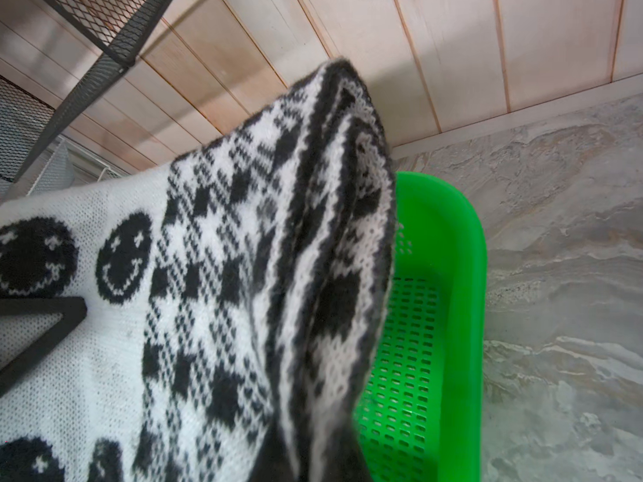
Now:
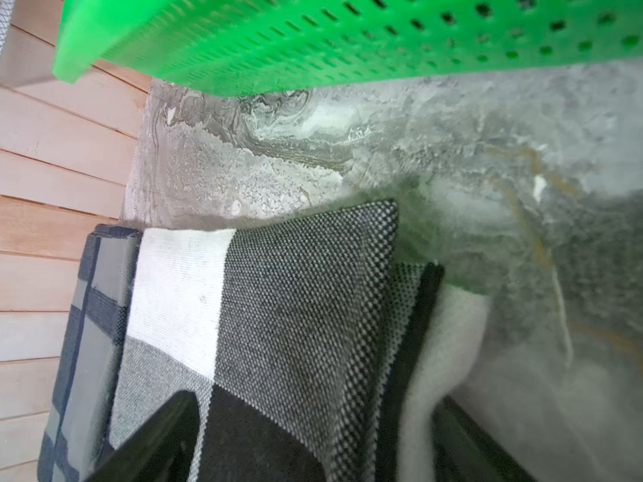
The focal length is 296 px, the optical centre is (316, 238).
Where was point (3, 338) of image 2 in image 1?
out of view
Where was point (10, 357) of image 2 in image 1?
out of view
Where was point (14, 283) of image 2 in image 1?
out of view
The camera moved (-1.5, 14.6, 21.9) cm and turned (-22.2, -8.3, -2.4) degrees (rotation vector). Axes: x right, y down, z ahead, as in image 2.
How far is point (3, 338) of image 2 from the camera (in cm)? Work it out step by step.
Same point in image 1: out of view, so can't triangulate
Depth ≈ 36.5 cm
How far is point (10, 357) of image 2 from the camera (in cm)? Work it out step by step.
Same point in image 1: out of view, so can't triangulate
Depth ≈ 37.3 cm
